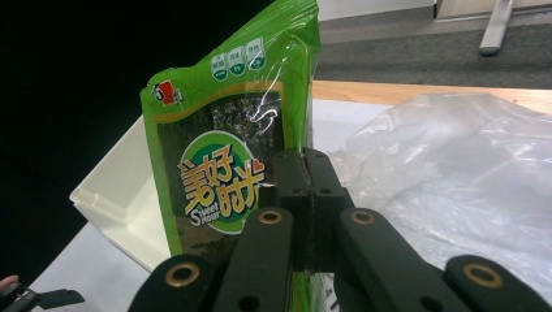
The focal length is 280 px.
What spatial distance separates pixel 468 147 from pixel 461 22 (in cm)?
149.3

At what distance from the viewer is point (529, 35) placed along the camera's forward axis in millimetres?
1159

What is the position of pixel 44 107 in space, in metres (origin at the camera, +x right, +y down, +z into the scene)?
(-0.768, -0.161, 0.934)

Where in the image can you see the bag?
(455, 169)

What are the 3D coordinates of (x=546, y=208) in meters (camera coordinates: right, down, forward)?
(0.217, 0.043, 0.226)

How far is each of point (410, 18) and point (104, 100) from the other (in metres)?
1.555

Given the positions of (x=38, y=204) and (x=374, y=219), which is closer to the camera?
(x=374, y=219)

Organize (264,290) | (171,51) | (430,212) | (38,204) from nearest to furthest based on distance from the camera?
(264,290) → (430,212) → (38,204) → (171,51)

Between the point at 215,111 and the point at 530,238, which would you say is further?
the point at 530,238

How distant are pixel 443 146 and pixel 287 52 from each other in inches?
8.31

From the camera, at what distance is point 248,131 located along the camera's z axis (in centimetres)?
12.7

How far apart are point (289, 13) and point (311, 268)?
0.102 meters

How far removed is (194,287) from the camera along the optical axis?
5.2 centimetres

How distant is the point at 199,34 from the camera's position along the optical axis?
4.113ft

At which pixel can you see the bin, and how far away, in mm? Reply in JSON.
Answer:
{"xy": [124, 195], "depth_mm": 435}

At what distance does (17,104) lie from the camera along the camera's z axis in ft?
2.907

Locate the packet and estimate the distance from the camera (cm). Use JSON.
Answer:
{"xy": [231, 161], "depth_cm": 13.3}

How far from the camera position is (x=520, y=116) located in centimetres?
20.5

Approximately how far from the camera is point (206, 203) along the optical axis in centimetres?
14.4

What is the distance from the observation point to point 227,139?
133 mm
